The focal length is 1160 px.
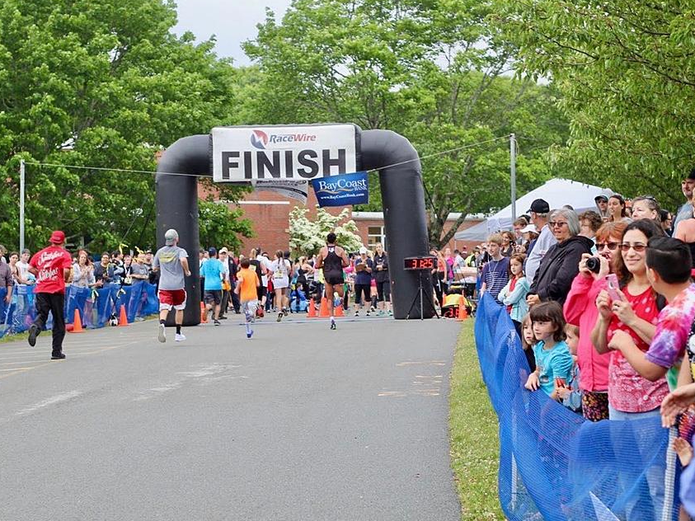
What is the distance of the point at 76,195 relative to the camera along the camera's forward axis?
39.9 metres

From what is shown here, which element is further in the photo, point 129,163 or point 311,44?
point 311,44

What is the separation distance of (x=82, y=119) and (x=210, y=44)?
956 centimetres

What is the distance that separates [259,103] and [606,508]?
50.7 m

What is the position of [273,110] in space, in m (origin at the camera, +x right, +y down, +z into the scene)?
(-3.42, -6.93, 53.58)

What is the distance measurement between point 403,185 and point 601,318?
20914mm

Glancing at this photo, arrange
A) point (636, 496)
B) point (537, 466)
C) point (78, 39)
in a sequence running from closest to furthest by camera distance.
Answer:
point (636, 496), point (537, 466), point (78, 39)

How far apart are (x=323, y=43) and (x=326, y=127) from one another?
25.6 metres

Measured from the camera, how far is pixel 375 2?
5304cm

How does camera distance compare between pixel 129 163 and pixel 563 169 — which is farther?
pixel 129 163

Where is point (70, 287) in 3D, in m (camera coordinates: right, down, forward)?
(-5.99, 0.58, 25.20)

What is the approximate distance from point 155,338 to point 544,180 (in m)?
34.1

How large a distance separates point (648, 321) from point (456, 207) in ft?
167

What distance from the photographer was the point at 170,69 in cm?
4549

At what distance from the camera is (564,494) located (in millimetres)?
4778

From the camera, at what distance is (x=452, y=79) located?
52406 mm

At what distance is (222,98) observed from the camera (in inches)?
1883

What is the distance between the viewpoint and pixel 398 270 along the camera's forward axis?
26.6 m

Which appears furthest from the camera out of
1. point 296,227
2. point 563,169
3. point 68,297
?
point 296,227

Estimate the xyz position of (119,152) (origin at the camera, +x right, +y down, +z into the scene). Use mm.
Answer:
(-7814, -3695, 39995)

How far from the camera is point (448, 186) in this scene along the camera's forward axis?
52587 millimetres

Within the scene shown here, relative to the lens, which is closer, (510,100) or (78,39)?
(78,39)

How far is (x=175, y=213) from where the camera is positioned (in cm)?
2662
